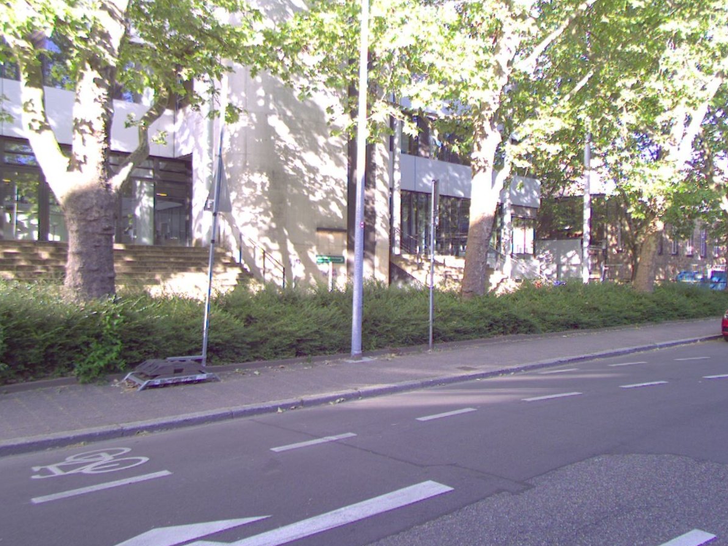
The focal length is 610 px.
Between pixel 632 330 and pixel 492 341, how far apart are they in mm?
5380

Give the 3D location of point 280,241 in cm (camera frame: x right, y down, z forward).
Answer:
(-265, -97, 1928)

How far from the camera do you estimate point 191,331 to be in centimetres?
894

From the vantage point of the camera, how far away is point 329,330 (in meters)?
10.7

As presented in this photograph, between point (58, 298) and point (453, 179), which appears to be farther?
point (453, 179)

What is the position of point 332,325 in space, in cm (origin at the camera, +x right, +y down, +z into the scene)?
(-58, 91, 1100)

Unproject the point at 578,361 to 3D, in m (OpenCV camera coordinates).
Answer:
(3.99, 1.60, 11.47)

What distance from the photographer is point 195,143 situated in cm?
2048

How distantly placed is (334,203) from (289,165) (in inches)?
85.4

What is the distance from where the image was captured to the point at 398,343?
1157 cm

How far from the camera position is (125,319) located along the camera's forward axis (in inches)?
327

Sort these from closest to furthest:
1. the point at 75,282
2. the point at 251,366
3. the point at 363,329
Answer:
the point at 75,282 → the point at 251,366 → the point at 363,329

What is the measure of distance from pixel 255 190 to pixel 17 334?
12.2m

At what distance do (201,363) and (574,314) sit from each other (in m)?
10.7

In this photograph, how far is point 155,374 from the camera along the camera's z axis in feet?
25.3

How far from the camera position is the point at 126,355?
8181 mm

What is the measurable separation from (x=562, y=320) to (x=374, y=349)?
645cm

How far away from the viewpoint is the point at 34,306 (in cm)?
770

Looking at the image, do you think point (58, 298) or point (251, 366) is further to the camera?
point (251, 366)

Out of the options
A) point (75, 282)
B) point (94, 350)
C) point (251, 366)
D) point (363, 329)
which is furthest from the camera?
point (363, 329)

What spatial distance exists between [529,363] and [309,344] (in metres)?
3.90

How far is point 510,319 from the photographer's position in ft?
45.7

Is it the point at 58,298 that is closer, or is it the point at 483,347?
the point at 58,298
